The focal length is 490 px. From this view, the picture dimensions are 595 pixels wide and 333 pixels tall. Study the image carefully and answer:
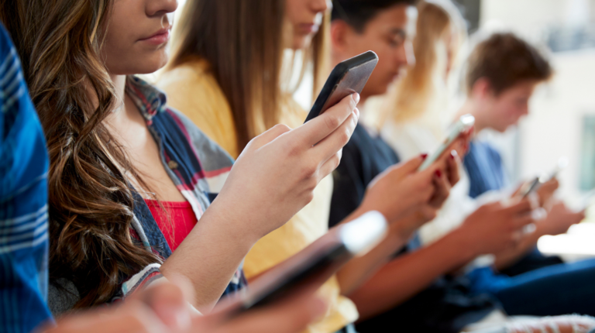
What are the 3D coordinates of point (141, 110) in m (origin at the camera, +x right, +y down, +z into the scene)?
(-0.23, -0.08, 0.72)

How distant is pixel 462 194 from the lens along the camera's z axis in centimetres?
173

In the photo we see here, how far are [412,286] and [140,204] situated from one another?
2.79 ft

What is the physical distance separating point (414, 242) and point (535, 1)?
192 inches

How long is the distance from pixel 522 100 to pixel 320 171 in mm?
1709

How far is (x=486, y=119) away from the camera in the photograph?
200 cm

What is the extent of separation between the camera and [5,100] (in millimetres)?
319

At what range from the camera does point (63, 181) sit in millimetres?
534

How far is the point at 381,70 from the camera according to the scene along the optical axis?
1.38 meters

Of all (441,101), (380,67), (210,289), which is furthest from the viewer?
(441,101)

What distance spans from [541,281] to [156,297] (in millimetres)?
1469

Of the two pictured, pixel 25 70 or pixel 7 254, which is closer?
pixel 7 254

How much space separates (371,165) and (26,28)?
3.12 ft

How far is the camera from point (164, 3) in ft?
1.91

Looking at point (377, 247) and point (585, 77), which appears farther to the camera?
point (585, 77)

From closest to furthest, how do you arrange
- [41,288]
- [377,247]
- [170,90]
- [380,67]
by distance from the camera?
1. [41,288]
2. [170,90]
3. [377,247]
4. [380,67]

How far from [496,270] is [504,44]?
2.96ft

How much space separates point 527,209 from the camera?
1.40m

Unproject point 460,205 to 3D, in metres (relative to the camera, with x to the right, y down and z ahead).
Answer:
(0.56, 0.13, 1.69)

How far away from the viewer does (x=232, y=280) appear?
0.69 metres

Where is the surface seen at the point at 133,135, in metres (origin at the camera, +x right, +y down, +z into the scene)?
(-0.23, -0.04, 0.68)

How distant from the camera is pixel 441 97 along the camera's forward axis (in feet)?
6.47
